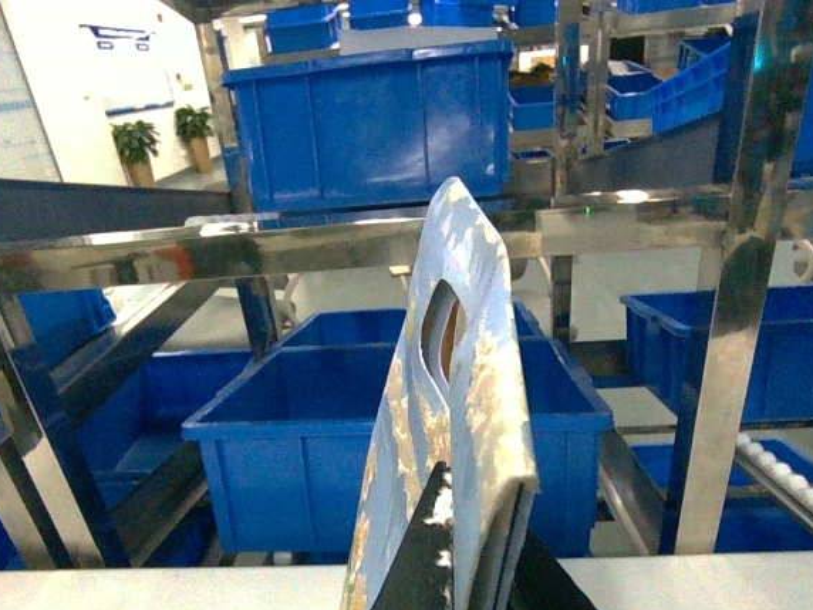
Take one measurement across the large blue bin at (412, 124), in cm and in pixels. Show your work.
Real size ≈ 32.3 cm
Edges: (242, 139), (507, 117)
Apparent size = √((507 - 242)² + (139 - 117)²) = 266 px
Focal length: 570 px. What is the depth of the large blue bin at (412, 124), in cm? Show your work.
Distance from the camera = focal length × real size / apparent size = 570 × 32.3 / 266 = 69.2 cm
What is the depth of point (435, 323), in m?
0.132
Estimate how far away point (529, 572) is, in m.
0.071
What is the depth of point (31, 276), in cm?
48.6
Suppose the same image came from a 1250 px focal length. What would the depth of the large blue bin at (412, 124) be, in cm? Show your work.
Distance from the camera = focal length × real size / apparent size = 1250 × 32.3 / 266 = 151.8 cm
